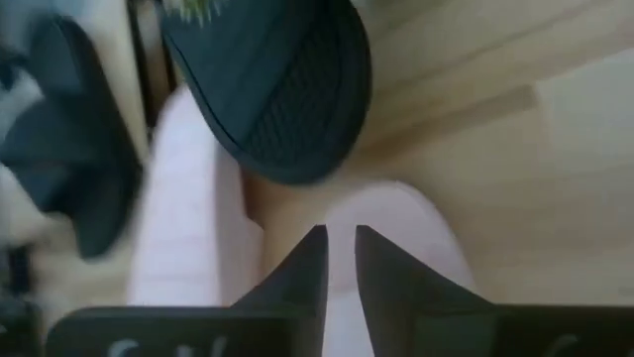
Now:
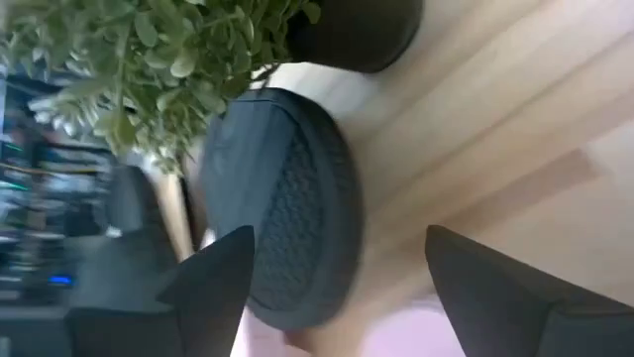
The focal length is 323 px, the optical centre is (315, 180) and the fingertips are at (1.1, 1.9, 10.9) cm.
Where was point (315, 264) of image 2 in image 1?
[315, 144]
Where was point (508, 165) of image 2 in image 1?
[476, 88]
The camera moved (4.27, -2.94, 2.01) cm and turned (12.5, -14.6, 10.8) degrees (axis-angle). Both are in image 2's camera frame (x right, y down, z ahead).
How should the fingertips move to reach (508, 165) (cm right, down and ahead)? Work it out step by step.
Same point in image 1: (476, 88)
Lens distortion: small
Without the rotation = (476, 88) rotated by (-12.5, 14.6, -10.8) degrees = (566, 112)
Disparity in x = 566 − 508 = 58 px
Pixels from centre = 566 − 315 = 251 px
Depth = (focal length × move right − pixels from centre × move ahead) / disparity = (323 × 4.27 − 251 × 2.01) / 58 = (1379.21 − 504.51) / 58 = 874.7 / 58 = 15.1 cm
Right of the camera = (x − centre x) × depth / focal length = (508 − 315) × 15.1 / 323 = 9.0 cm
Down from the camera = (y − centre y) × depth / focal length = (165 − 180) × 15.1 / 323 = -0.7 cm
Offset = (right, down, depth) − fingertips = (9.0, -0.7, 15.1) − (1.1, 1.9, 10.9) = (7.9, -2.6, 4.2) cm
If I closed now, would that point be between the fingertips? no
